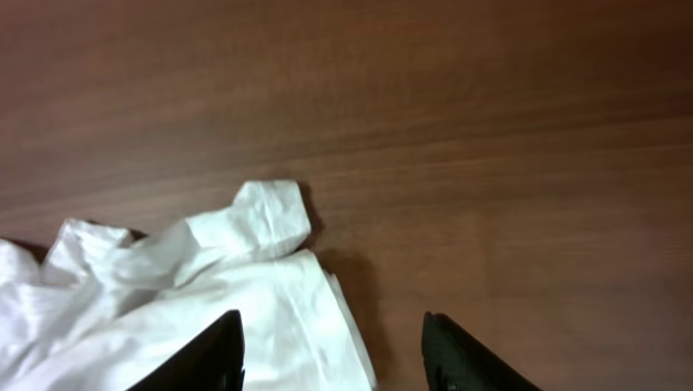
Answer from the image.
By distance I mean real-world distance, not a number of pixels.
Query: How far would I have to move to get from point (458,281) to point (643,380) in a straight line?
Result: 106 mm.
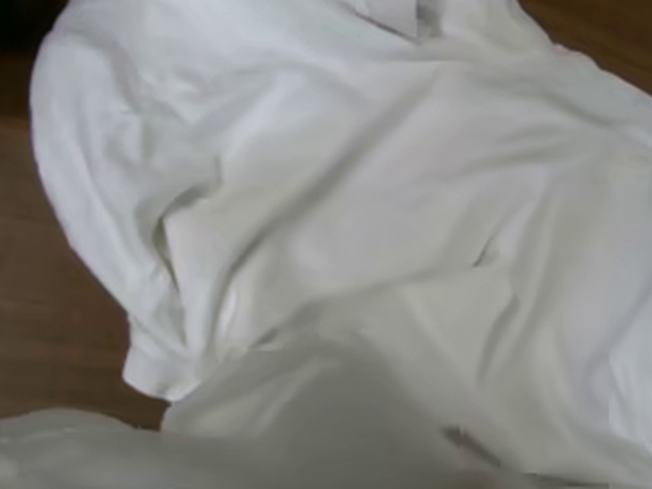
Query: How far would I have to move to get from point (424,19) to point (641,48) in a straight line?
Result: 136 mm.
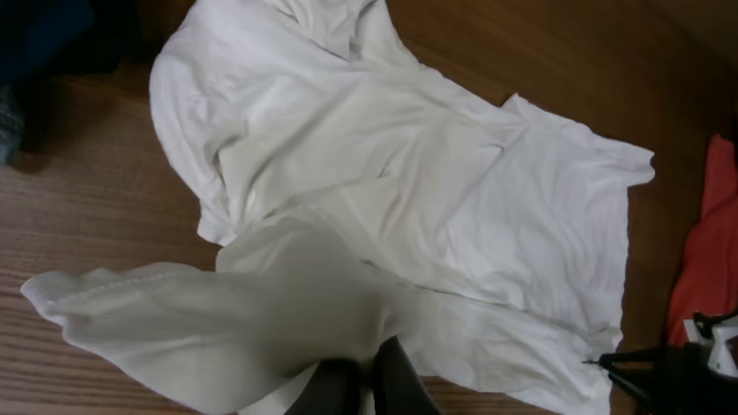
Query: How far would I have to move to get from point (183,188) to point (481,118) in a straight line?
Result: 295 mm.
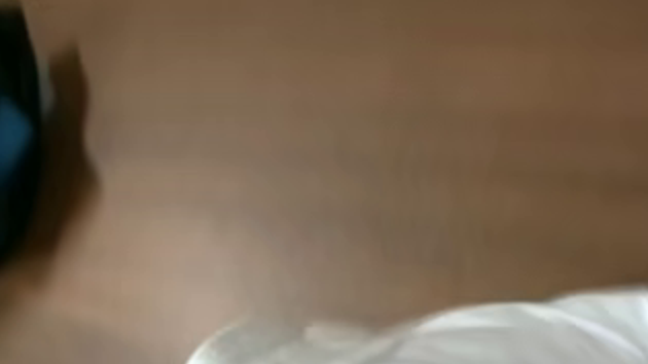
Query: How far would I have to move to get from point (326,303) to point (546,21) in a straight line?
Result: 223 mm.
